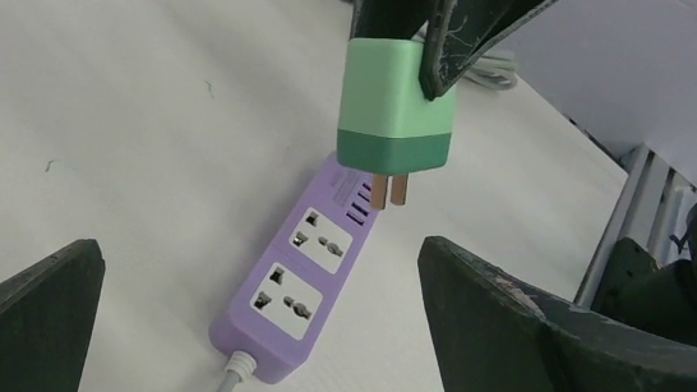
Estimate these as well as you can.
A robot reported the teal plug as the more distant object compared with the purple power strip. Was that report accurate?
no
To pass between the purple power strip and the teal plug without going around either, which side of the purple power strip should the fingers skim past, right or left?
right
If this photo were flipped top-to-bottom, would the teal plug appear to the left or right of the purple power strip?
right
